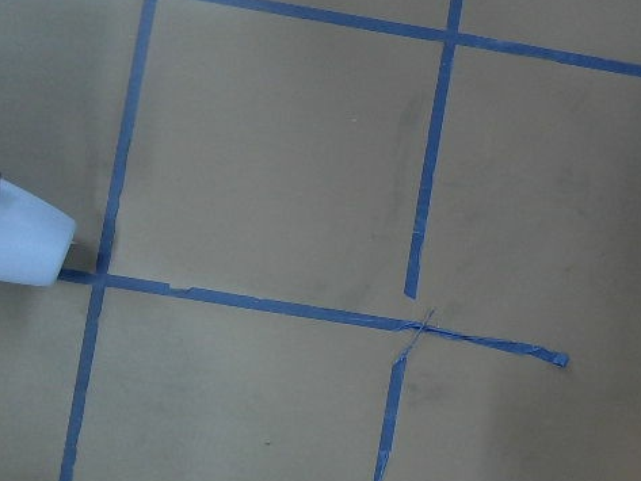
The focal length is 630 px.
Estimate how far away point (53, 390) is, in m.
0.51
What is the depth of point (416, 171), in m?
0.52
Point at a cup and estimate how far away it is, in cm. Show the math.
Pixel: (11, 239)
Edges: (4, 279), (19, 189)
Span in pixels = √((19 − 4)² + (279 − 189)²) = 91 px
Actual span ≈ 6.6 cm
Distance = focal length × actual span ÷ span in pixels = 630 × 6.6 ÷ 91 = 45.7 cm
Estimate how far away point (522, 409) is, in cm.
52.0
